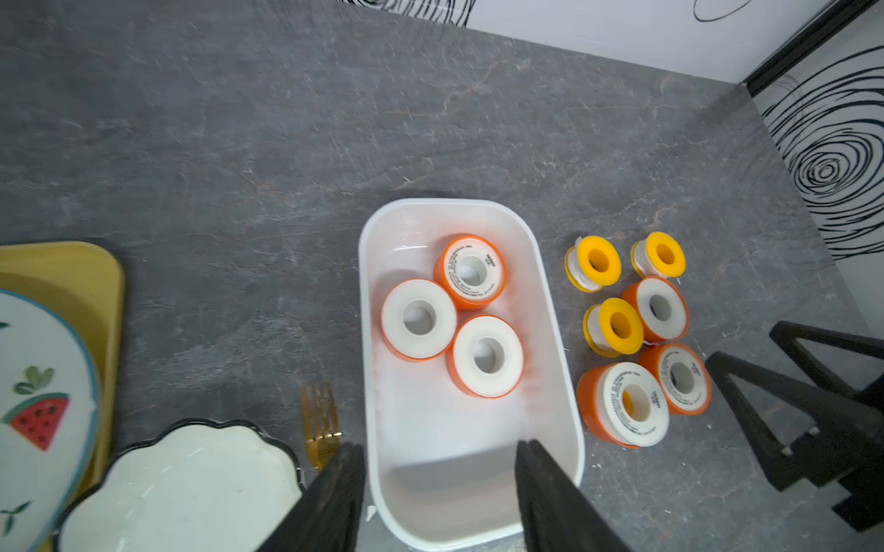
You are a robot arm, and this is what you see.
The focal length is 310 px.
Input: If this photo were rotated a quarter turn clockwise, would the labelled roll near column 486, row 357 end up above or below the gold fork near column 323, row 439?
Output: below
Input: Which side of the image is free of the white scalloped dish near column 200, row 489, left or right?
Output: right
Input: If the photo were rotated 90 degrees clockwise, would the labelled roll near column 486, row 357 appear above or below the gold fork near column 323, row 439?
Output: below
